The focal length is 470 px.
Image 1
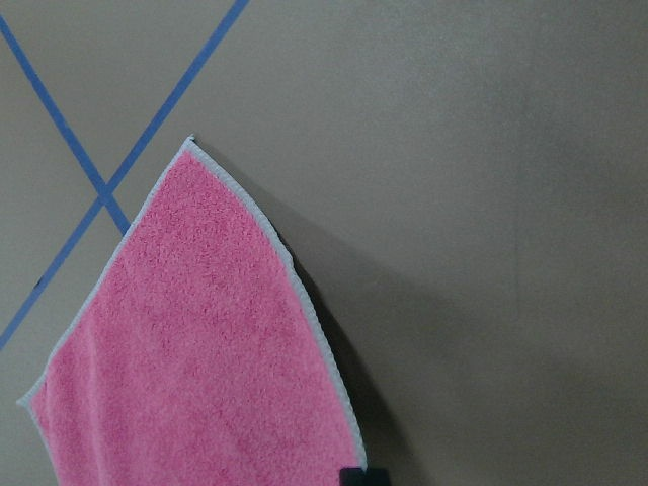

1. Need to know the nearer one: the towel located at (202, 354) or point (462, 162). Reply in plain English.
Point (462, 162) is nearer.
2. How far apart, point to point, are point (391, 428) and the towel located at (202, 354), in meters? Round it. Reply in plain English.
About 0.12 meters apart.
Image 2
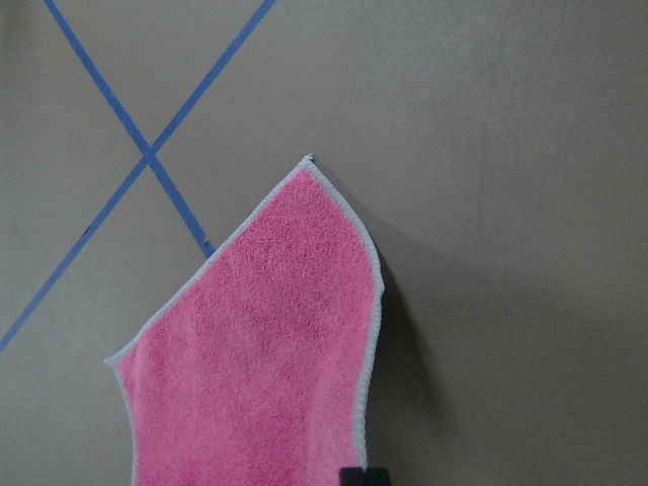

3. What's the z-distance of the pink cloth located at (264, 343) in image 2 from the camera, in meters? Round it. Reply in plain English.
Approximately 0.31 meters.
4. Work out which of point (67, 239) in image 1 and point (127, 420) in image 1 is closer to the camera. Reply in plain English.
That would be point (127, 420) in image 1.
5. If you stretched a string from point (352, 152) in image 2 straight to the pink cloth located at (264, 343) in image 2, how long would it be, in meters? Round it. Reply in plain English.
It comes to 0.14 meters.
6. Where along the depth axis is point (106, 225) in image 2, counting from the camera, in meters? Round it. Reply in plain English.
It's roughly 0.42 meters from the lens.
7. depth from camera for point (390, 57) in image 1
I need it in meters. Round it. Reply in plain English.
0.24 meters.
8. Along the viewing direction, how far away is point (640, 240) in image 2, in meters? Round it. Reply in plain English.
Close to 0.23 meters.
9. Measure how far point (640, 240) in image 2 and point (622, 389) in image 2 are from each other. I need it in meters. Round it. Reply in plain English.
About 0.07 meters apart.
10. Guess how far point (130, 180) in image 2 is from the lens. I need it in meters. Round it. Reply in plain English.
Roughly 0.41 meters from the viewpoint.
